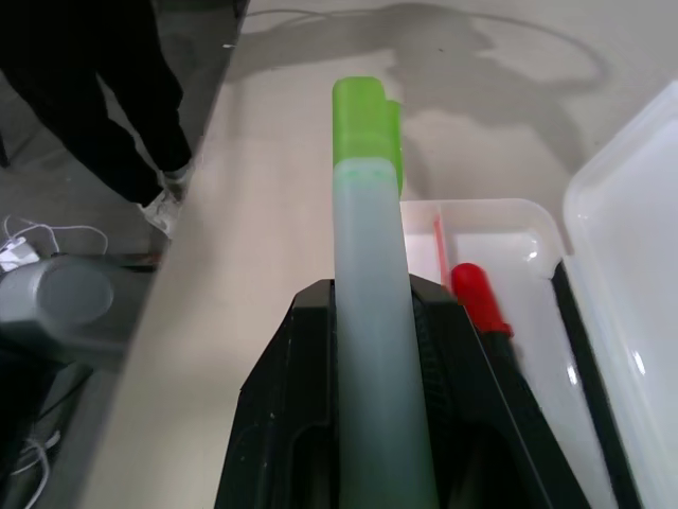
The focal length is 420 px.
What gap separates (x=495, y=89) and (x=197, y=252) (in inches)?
8.62

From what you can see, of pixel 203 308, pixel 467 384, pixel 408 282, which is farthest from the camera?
pixel 203 308

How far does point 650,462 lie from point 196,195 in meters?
0.244

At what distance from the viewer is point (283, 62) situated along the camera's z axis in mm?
325

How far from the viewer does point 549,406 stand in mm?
152

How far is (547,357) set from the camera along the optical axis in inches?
6.37

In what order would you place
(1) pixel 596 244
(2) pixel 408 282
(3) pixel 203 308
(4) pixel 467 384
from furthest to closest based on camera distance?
(3) pixel 203 308 → (1) pixel 596 244 → (2) pixel 408 282 → (4) pixel 467 384

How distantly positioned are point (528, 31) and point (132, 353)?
0.346m

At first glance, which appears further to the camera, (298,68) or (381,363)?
(298,68)

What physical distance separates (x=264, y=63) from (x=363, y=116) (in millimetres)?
254

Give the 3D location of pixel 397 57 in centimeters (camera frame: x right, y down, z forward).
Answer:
(4.8, -14.7, 31.1)

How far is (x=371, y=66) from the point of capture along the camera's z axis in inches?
12.19

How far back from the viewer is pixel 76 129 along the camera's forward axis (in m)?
0.840

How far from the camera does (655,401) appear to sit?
0.426 ft

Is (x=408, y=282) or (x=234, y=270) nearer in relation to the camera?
(x=408, y=282)

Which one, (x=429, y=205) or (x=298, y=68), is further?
(x=298, y=68)

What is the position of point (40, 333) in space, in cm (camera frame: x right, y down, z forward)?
(-21.8, 5.9, 30.6)

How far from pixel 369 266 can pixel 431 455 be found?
0.036 m

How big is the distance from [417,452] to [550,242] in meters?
0.151

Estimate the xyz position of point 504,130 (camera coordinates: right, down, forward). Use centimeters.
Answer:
(10.4, -7.5, 25.3)

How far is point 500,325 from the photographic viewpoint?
15.5cm

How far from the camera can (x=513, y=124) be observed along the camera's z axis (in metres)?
0.256

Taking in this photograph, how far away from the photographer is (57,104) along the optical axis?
79.3 centimetres
